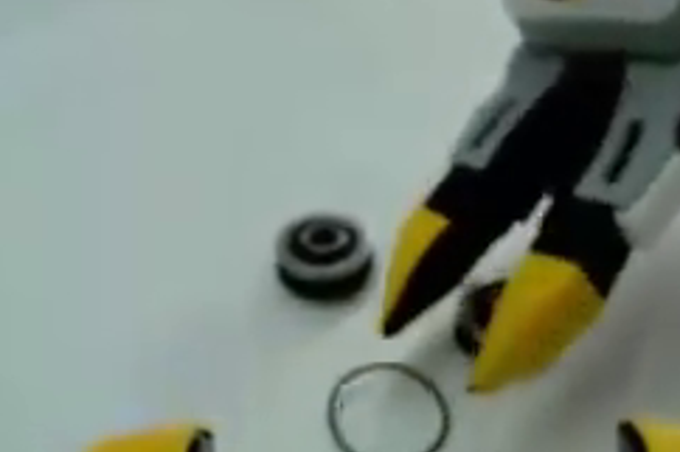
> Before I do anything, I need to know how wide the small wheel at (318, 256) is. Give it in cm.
4.1 cm.
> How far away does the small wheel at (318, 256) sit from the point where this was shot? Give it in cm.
25.2 cm.
